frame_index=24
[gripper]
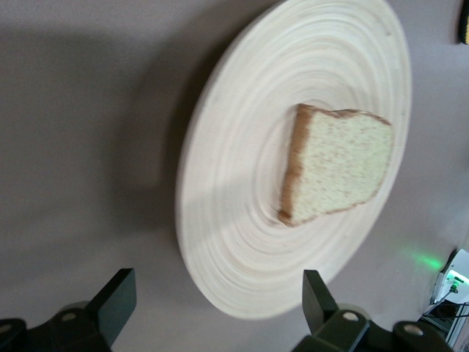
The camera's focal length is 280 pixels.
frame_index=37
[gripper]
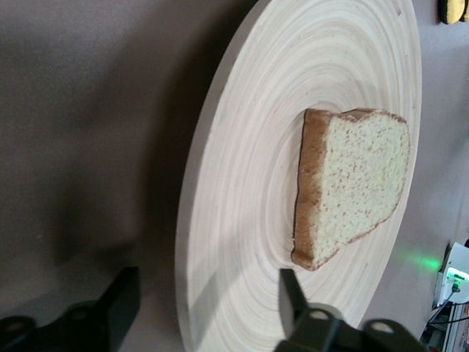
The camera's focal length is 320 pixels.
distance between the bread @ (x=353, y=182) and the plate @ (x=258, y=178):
0.100 m
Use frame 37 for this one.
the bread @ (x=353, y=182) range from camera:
0.255 m
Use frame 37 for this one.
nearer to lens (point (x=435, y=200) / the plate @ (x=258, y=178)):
the plate @ (x=258, y=178)
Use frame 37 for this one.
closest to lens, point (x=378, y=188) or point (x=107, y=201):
point (x=107, y=201)
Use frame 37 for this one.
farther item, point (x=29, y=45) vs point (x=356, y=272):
point (x=356, y=272)
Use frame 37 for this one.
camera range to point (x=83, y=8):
0.118 m
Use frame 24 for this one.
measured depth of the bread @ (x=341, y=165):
0.295 m
